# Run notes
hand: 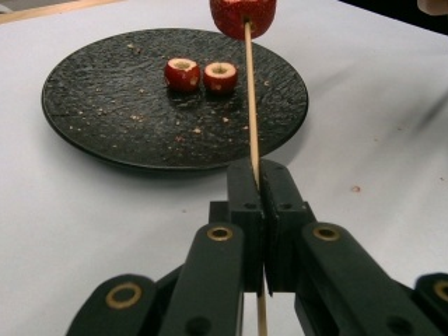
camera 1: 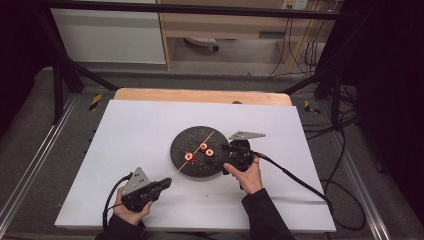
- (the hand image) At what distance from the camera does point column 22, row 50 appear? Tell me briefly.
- 312 mm, roughly.
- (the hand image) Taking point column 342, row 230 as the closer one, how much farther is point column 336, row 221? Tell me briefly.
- Approximately 118 mm.
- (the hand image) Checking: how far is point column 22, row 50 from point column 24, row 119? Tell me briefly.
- Around 126 mm, point to point.
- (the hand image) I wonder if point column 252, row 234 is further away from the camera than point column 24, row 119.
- No.
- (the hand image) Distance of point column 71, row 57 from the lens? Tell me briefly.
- It's 260 mm away.
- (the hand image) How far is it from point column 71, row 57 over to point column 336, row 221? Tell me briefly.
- roughly 250 mm
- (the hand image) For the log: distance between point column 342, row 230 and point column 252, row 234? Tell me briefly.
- 22 mm or so.
